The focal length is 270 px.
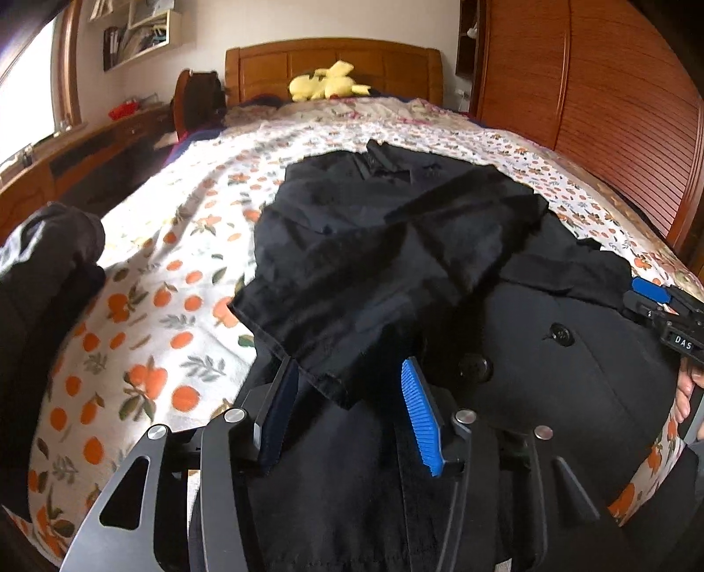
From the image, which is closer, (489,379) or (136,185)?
(489,379)

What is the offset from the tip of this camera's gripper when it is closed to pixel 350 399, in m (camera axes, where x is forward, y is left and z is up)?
(-0.001, 0.000, -0.017)

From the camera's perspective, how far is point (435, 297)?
181 millimetres

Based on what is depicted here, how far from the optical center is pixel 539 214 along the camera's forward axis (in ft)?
1.12

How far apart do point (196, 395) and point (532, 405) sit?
0.737ft

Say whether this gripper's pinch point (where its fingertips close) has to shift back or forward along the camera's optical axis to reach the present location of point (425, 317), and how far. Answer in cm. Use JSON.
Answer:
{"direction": "forward", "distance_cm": 3.5}

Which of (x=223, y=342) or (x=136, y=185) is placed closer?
(x=223, y=342)

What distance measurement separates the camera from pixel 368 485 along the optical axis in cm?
10.6

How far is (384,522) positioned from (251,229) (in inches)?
12.58

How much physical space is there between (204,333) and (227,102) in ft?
6.04

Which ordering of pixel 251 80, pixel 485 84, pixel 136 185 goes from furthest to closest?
1. pixel 251 80
2. pixel 485 84
3. pixel 136 185

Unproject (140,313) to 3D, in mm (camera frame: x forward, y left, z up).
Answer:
(208, 208, -18)

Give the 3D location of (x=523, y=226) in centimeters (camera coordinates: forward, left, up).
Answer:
(29.5, -22.6, 9.0)

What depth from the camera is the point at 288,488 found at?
3.95 inches

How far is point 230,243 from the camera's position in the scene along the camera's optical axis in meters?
0.29

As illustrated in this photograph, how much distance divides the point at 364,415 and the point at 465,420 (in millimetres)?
78

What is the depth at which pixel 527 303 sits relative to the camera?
208 mm

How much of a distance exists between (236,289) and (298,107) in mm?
1432

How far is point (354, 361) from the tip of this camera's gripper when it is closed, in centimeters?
0.5

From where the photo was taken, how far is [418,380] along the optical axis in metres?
0.10

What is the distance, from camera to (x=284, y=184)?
0.36 meters

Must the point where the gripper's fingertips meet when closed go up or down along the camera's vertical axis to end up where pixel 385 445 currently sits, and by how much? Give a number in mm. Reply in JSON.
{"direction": "down", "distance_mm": 43}

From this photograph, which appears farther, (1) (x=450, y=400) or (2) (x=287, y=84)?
(2) (x=287, y=84)

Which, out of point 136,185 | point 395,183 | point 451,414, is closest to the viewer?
point 451,414

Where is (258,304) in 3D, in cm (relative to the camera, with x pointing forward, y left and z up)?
(16.3, 5.8, -0.5)

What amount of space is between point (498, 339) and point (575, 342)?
8.1 centimetres

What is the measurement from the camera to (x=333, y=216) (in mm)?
295
